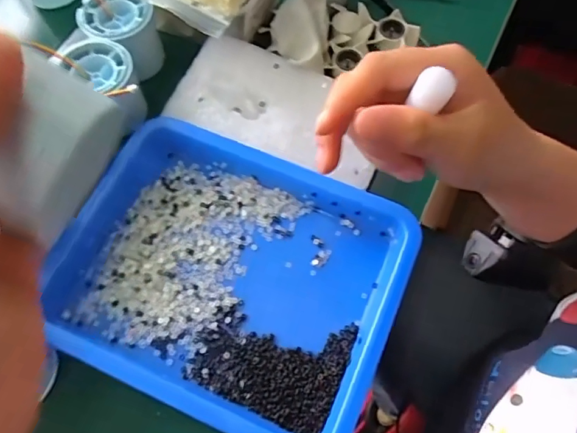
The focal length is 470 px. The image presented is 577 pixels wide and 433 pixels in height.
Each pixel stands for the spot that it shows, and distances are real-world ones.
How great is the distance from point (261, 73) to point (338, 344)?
210 millimetres

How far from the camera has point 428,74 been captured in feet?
0.648

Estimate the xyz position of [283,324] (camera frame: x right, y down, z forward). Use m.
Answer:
(-0.003, 0.072, 0.311)

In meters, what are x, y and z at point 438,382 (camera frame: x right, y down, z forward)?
(0.180, 0.199, 0.557)

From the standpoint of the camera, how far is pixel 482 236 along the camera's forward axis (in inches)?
12.87

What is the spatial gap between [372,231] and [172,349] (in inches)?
6.24

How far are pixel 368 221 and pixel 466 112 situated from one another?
0.135 metres

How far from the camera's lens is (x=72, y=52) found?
34.9cm

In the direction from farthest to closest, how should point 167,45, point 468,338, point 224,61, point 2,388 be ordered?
point 468,338 > point 167,45 > point 224,61 > point 2,388

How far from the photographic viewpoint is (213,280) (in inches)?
12.67

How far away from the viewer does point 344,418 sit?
27.0 centimetres

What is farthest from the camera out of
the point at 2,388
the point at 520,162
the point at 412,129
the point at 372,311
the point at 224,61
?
the point at 224,61

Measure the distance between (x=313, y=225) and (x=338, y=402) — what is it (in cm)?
12.0

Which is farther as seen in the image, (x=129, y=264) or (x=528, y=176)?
(x=129, y=264)

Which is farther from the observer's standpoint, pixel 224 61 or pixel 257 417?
pixel 224 61

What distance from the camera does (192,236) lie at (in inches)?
13.20

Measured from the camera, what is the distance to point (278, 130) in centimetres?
35.0

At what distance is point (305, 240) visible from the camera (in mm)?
334

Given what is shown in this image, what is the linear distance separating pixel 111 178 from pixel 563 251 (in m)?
0.309

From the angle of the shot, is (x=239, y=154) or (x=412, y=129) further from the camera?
(x=239, y=154)

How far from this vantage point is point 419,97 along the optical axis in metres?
0.204

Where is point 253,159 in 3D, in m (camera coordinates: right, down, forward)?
(-0.025, -0.041, 0.338)

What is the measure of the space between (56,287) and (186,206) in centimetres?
10.2
